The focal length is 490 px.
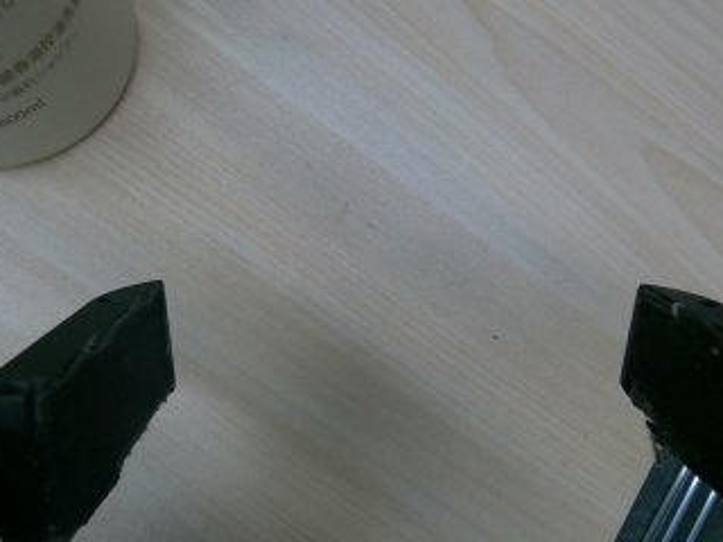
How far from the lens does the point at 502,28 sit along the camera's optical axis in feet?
0.563

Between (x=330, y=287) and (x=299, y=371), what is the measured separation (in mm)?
27

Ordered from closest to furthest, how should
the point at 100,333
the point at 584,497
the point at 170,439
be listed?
the point at 100,333
the point at 170,439
the point at 584,497

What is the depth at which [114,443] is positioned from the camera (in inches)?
2.87

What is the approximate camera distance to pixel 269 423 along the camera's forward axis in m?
0.145

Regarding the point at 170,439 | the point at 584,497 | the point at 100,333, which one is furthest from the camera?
the point at 584,497

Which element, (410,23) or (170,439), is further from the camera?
(410,23)

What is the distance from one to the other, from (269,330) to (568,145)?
119mm

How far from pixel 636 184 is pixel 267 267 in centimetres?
13.2

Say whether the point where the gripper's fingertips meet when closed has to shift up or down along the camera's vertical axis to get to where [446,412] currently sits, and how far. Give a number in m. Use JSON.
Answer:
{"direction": "down", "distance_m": 0.038}

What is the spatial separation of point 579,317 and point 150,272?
0.138 m

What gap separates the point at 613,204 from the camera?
0.565 feet

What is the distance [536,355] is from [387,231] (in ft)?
0.209

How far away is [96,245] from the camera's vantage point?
0.464ft

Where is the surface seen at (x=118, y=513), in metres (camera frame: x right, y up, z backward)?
(-0.068, -0.068, -0.136)

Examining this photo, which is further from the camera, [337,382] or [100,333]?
[337,382]

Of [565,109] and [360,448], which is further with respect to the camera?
[565,109]

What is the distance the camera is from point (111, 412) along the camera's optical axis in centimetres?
7.2

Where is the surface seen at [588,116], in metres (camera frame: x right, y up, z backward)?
(0.080, 0.055, -0.174)

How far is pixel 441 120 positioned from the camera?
0.539ft

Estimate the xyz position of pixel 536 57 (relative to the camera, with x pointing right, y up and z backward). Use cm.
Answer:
(6.1, 7.5, -17.3)

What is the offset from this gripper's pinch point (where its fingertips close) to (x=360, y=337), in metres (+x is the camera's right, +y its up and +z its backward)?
(-0.007, -0.014, -0.040)

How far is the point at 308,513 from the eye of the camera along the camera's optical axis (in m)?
0.145

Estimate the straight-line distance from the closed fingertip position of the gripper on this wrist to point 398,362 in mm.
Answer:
47

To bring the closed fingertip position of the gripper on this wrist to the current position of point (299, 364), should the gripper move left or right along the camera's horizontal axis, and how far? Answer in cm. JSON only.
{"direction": "left", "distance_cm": 2.6}

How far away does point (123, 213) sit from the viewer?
0.144 m

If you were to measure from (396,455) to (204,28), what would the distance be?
0.480 ft
